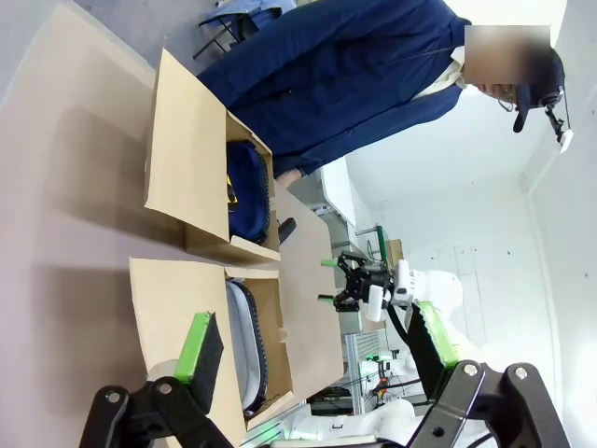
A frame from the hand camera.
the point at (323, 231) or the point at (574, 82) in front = point at (323, 231)
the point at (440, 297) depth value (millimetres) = 710
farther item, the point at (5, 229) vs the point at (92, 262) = point at (92, 262)
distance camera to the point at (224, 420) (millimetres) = 365
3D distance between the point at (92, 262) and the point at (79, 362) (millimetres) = 119
